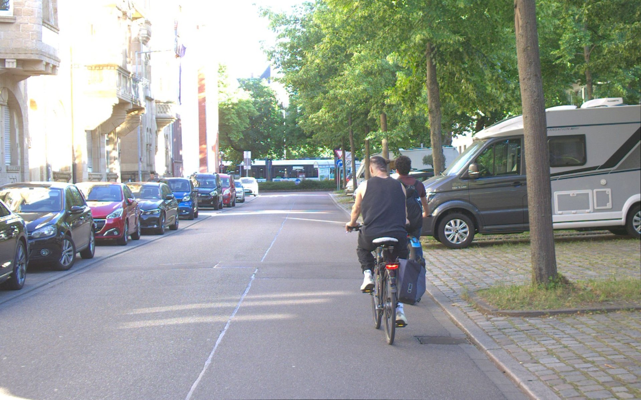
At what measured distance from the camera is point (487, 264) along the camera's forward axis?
18393 mm

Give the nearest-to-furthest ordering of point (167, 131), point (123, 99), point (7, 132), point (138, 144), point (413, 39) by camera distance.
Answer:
point (413, 39), point (7, 132), point (123, 99), point (138, 144), point (167, 131)

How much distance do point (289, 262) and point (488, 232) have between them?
4.61 meters

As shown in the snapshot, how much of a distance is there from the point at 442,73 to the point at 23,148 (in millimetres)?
11907

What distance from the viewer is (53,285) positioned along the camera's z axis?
17.0 meters

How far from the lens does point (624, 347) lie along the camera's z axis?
32.6ft

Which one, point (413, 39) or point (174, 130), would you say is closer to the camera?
point (413, 39)

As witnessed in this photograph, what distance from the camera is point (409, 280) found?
33.3 ft

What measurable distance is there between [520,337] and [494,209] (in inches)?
451

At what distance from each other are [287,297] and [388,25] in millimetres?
14013

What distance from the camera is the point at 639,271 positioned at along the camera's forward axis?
16.3 metres

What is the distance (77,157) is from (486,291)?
2558 cm

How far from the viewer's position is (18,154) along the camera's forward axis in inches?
1191

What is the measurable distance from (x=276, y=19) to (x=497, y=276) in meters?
22.7

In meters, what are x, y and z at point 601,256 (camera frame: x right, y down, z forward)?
(4.73, 1.00, 19.11)

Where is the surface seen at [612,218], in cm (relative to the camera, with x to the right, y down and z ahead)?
(564, 44, 2195)

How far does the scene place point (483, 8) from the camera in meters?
24.6

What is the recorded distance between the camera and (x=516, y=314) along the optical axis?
12.1m

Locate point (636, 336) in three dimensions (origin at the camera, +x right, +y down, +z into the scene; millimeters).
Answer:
(2917, 1279, 10491)

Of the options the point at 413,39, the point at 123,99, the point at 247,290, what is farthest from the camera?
the point at 123,99

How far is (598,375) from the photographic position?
28.3 ft

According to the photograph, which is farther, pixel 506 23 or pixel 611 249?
pixel 506 23

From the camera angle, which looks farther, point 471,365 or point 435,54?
point 435,54
